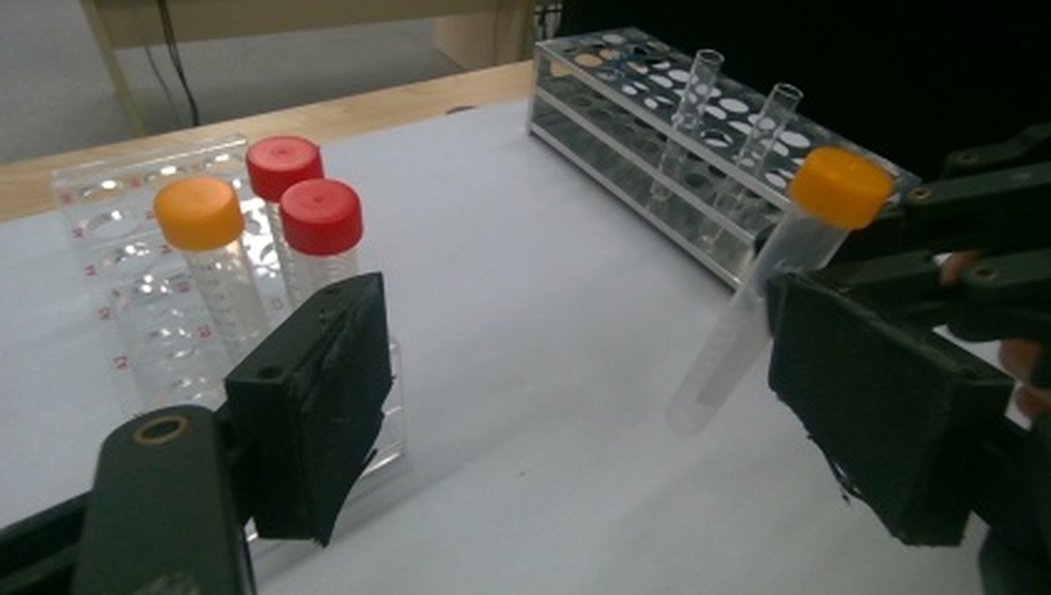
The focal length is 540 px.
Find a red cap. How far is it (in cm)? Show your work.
Position in the image: (318, 202)
Edges: (281, 216), (360, 216)
Span in pixels = 360 - 281 = 79 px
Actual span ≈ 2.0 cm
Distance from the camera = focal length × actual span / span in pixels = 540 × 2.0 / 79 = 13.7 cm
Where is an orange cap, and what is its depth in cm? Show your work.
Position in the image: (194, 204)
Edges: (188, 180), (210, 248)
Span in pixels = √((210 - 188)² + (248 - 180)²) = 71 px
Actual span ≈ 2.0 cm
Distance from the camera = focal length × actual span / span in pixels = 540 × 2.0 / 71 = 15.2 cm
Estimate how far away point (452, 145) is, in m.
0.41
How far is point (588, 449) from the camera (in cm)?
24.3
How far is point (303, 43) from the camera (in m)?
2.13
